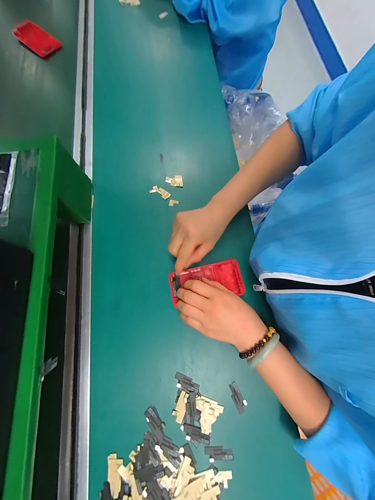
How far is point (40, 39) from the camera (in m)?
0.478
